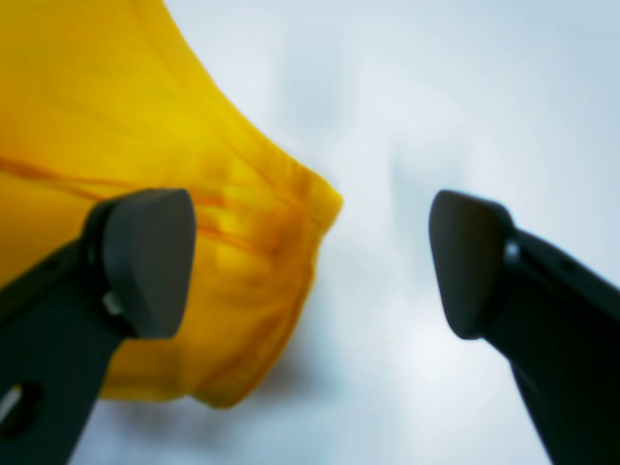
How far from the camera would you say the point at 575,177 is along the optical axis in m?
0.229

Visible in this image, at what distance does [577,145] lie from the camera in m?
0.233

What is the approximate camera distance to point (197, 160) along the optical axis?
18.3cm

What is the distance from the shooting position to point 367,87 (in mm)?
214

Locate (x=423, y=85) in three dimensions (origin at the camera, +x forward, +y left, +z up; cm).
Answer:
(22.0, -7.1, 9.1)

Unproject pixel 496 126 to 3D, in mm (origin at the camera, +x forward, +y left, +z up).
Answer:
(225, -118, 67)

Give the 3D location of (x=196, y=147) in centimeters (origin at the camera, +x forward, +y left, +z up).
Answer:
(18.5, 6.0, 4.4)

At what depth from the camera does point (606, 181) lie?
0.232 meters

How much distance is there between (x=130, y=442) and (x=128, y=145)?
14.7cm

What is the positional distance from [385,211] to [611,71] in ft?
0.656

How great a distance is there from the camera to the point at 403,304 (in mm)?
201

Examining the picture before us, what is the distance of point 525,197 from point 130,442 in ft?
0.849

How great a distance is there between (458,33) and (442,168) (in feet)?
0.307

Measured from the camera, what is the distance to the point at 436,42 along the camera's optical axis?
0.226 meters

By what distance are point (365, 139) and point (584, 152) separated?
0.150m

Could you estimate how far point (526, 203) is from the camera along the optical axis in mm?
220

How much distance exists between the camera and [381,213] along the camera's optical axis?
0.206 metres

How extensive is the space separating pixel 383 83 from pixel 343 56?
2.9 cm
